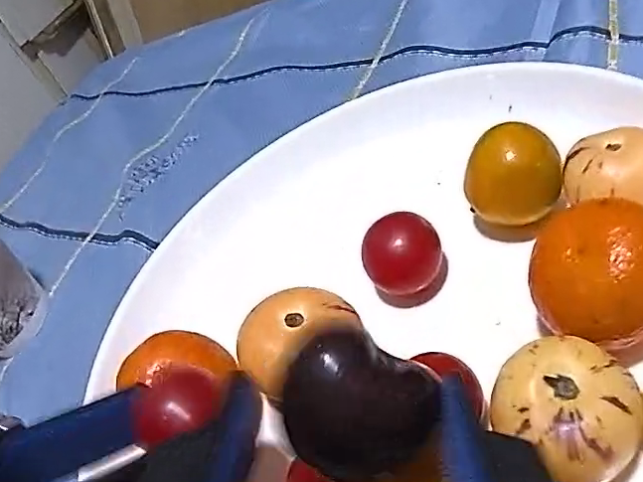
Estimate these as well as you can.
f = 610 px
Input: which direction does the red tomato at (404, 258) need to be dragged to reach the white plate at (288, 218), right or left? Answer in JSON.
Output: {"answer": "left"}
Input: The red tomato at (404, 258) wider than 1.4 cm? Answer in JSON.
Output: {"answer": true}
